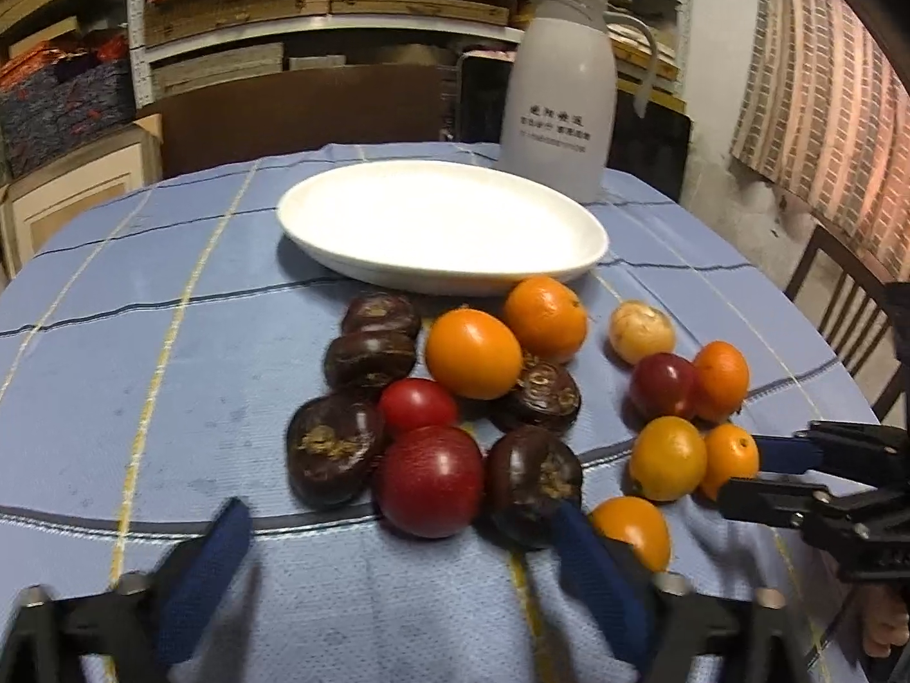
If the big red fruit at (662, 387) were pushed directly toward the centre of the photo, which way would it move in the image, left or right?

left

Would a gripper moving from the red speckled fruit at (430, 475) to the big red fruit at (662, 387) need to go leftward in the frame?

no

